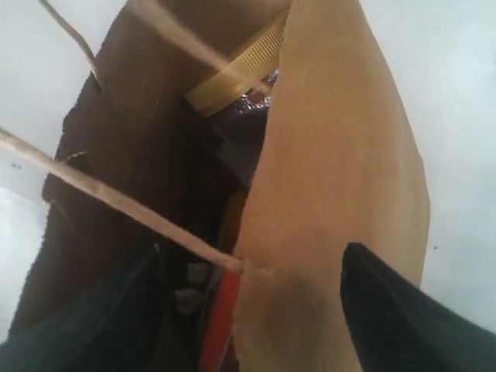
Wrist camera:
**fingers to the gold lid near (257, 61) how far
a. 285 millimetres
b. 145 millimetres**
b

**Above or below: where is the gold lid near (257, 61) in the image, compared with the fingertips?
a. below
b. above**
b

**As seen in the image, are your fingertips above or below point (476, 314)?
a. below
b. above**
b

